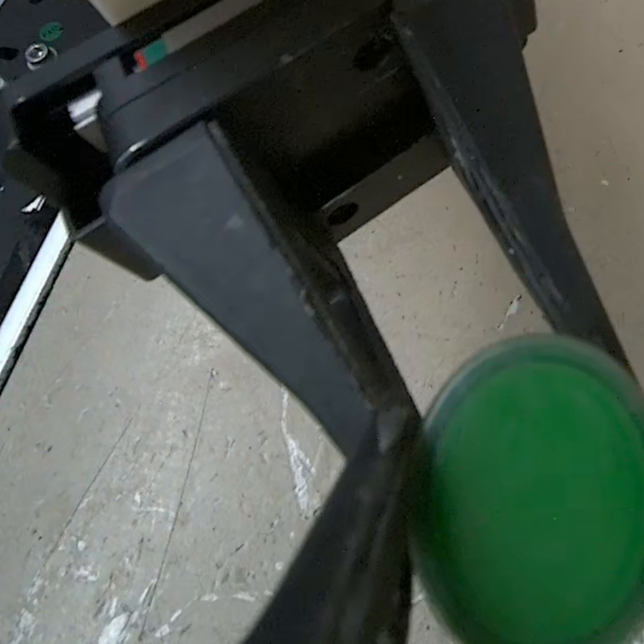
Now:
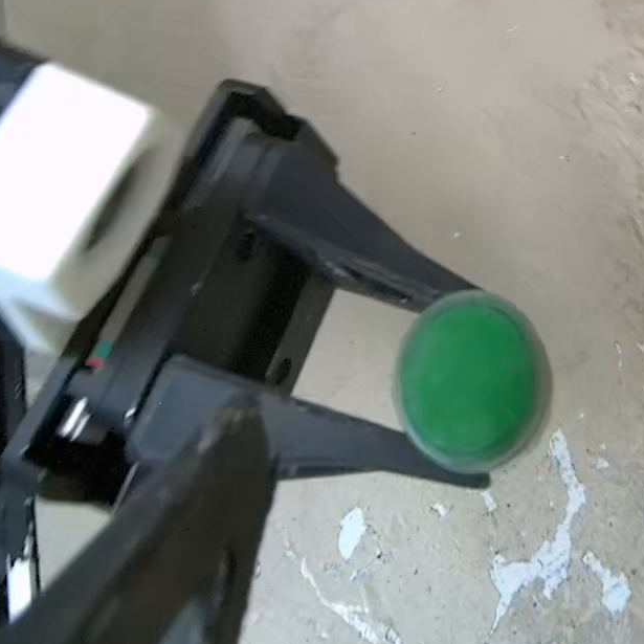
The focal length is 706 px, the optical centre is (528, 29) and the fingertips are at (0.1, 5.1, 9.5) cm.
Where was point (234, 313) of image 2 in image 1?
[316, 119]
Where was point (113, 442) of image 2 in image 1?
[102, 168]
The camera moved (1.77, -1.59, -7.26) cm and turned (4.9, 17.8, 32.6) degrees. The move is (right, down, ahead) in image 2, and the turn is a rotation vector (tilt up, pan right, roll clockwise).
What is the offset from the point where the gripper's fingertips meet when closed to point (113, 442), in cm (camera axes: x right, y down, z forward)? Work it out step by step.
Same point in image 1: (102, 168)
Lens distortion: small
Without the rotation = (102, 168) rotated by (-4.9, -17.8, -32.6) degrees = (-64, 623)
Disparity in y = 623 - 442 = 181 px
Pixels from centre = 623 - 29 = 594 px
Depth = (focal length * move down - pixels from centre * move ahead) / disparity = (706 * (-1.59) - 594 * (-7.26)) / 181 = (-1122.54 - (-4312.44)) / 181 = 3189.9 / 181 = 17.6 cm
Right of the camera ~ -10.4 cm
Down from the camera ~ 9.6 cm
From the fingertips = (right, down, depth) - fingertips = (-10.4, 9.6, 17.6) - (0.1, 5.1, 9.5) = (-10.5, 4.5, 8.1) cm
Between the fingers? no
